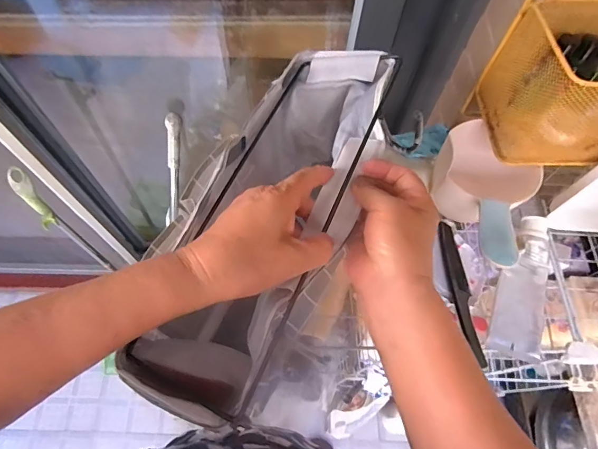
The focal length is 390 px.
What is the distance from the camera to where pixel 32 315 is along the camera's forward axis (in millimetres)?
234

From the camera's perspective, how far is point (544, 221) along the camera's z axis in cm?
50.5

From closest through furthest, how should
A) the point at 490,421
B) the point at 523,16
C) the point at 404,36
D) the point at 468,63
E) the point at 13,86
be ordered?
the point at 490,421
the point at 523,16
the point at 468,63
the point at 404,36
the point at 13,86

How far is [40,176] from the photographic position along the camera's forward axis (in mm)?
870

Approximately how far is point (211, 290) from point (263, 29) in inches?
50.49

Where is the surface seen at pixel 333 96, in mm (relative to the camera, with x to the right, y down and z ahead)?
(39, -146, 456)

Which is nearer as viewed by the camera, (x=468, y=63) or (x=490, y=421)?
(x=490, y=421)

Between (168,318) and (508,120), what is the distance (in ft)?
1.33

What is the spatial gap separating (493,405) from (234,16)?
131.6 centimetres

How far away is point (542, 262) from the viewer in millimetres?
498

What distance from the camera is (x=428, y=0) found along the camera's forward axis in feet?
1.84

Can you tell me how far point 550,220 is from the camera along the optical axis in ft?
1.65

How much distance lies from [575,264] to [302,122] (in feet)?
1.88

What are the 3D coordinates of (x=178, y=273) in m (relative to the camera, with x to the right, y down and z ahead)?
(-0.081, 0.033, 0.256)

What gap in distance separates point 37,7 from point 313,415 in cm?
253.2

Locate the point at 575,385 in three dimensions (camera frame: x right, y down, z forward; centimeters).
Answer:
(49.9, 29.4, 75.0)

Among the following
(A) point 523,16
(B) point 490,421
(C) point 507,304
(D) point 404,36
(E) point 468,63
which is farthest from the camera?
(D) point 404,36

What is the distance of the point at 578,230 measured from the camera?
0.54 metres

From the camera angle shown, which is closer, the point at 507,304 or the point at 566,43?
the point at 566,43

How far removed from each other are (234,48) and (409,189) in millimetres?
1190

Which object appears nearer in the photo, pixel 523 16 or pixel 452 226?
pixel 523 16

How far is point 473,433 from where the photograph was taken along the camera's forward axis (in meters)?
0.26

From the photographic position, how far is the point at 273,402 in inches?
34.32
